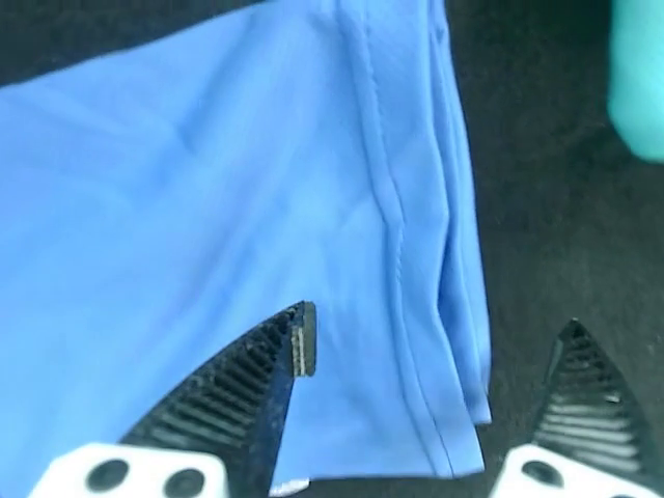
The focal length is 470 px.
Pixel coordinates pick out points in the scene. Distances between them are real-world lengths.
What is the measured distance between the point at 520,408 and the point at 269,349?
0.388ft

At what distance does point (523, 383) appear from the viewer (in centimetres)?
18.0

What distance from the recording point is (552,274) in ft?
0.544

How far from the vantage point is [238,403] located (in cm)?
9.3

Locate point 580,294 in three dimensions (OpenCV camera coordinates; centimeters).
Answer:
(8.9, 1.8, 16.7)

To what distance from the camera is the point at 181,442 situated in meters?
0.083

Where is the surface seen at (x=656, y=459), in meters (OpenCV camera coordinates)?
(0.054, 0.036, 0.077)

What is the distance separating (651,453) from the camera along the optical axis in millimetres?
78

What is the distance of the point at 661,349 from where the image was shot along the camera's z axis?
16.9cm

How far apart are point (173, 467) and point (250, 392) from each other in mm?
25

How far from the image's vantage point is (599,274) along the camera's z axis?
0.535 feet

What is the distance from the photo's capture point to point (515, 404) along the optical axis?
0.181m

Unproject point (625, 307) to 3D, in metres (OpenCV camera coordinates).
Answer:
(0.105, 0.023, 0.166)

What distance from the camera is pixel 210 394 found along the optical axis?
94mm
